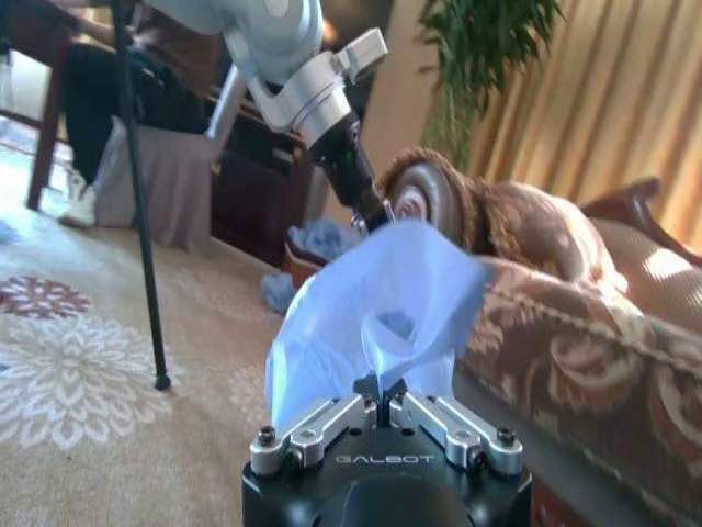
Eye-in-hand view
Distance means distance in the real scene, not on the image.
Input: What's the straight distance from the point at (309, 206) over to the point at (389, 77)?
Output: 0.94 meters
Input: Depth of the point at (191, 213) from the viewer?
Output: 1.81 meters
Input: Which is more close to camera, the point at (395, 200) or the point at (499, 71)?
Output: the point at (395, 200)
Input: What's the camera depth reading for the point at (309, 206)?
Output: 2.66 meters
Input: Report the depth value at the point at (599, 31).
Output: 2.22 meters
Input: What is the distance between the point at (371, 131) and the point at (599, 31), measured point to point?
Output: 1.53 meters
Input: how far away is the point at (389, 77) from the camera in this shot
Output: 2.66 meters
